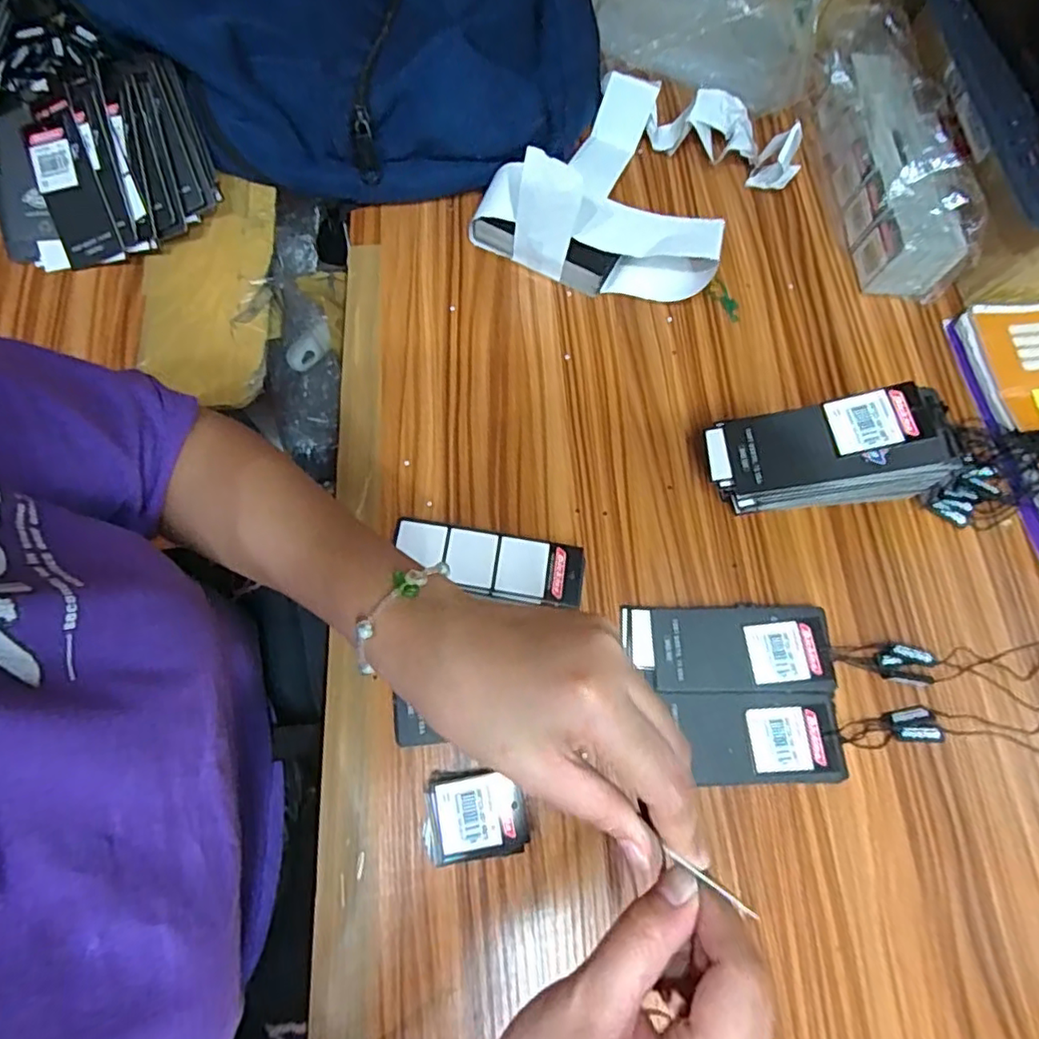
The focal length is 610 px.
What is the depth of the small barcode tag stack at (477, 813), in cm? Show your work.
Opposite edges: (424, 822), (530, 823)
Actual span ≈ 6.0 cm
Apparent span = sqrt((530 - 424)^2 + (823 - 822)^2) = 106 px
Depth = focal length * actual span / apparent span = 610 * 6.0 / 106 = 34.5 cm
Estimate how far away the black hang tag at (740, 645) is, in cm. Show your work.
Opposite edges: (625, 652), (831, 646)
Actual span ≈ 12.8 cm
Apparent span = sqrt((831 - 625)^2 + (652 - 646)^2) = 206 px
Depth = focal length * actual span / apparent span = 610 * 12.8 / 206 = 37.9 cm
